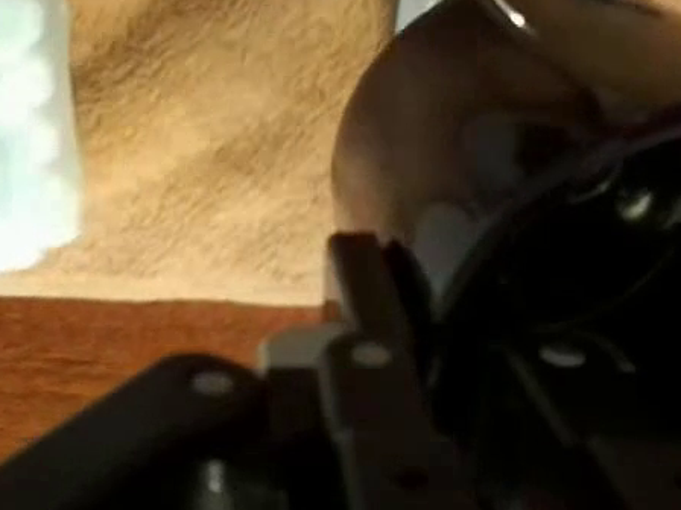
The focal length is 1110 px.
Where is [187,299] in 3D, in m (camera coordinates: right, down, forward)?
(-0.051, 0.015, 0.370)

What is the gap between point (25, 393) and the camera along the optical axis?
15.03 inches

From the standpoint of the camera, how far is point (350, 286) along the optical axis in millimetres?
151

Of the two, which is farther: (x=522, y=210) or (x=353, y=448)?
(x=522, y=210)

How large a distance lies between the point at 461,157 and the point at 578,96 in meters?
0.017

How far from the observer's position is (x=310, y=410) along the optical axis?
12.6 centimetres

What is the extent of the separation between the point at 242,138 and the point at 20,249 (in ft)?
0.255

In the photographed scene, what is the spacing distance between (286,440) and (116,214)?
23.1 centimetres

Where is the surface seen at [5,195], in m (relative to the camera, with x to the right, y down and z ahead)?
(-0.089, -0.016, 0.286)

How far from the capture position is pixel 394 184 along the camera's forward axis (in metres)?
0.171

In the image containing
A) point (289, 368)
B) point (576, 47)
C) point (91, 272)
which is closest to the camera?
point (289, 368)

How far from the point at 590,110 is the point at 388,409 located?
51mm

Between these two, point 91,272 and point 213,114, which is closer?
point 213,114

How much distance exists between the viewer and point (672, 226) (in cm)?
21.5

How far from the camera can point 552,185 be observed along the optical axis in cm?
13.6

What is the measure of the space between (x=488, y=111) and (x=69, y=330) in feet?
0.801

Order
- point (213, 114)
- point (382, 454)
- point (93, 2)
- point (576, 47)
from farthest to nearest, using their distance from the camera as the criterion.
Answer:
point (213, 114), point (93, 2), point (576, 47), point (382, 454)

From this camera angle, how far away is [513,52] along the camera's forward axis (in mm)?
167

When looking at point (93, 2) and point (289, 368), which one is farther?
point (93, 2)

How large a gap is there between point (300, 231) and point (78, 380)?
0.318 ft

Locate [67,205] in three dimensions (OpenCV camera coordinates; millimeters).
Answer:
(-68, -12, 270)

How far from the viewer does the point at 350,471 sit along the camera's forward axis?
10.1 cm

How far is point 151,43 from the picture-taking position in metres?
0.310
